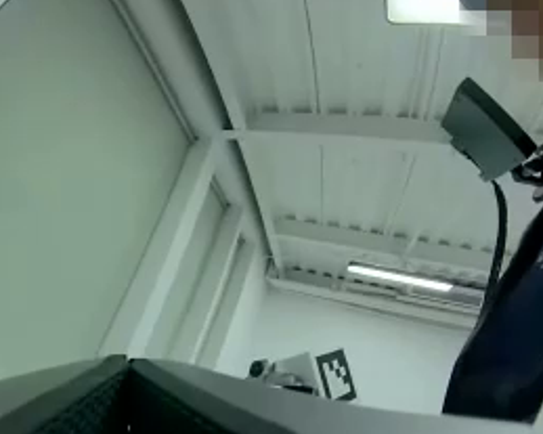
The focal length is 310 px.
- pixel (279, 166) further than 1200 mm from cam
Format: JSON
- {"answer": true}
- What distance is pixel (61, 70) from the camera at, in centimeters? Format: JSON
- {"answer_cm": 105.7}
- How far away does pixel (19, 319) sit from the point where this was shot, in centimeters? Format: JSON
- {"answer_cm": 100.5}
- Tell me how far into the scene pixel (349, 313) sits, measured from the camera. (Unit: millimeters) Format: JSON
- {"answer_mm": 4935}
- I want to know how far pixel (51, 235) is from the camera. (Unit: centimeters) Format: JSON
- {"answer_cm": 113.6}
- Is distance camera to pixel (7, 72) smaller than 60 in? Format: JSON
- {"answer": true}
